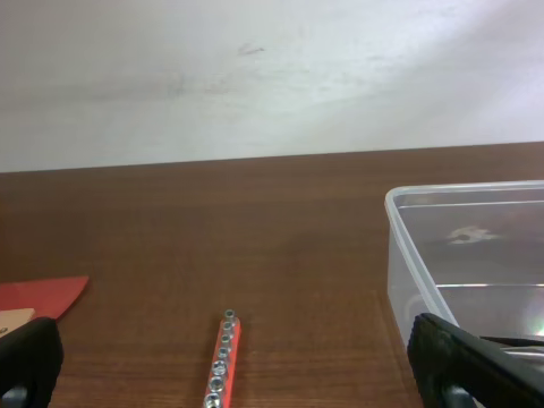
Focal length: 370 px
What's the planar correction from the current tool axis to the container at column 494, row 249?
Right: 8.7 inches, down: 4.0 inches.
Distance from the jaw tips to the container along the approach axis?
7.7 inches.
